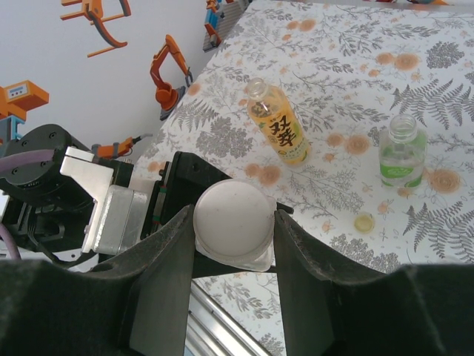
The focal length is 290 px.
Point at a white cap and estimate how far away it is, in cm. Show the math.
Location: (231, 214)
Edges: (231, 266), (237, 180)
Span in the image = sqrt((237 - 231)^2 + (266 - 180)^2) = 86 px
Physical span: about 4.2 cm
Distance = focal length * physical span / span in the image = 290 * 4.2 / 86 = 14.2 cm
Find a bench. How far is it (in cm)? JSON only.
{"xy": [333, 44], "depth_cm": 65.1}
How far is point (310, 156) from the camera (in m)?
0.564
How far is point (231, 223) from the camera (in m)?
0.137
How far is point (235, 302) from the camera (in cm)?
51.3
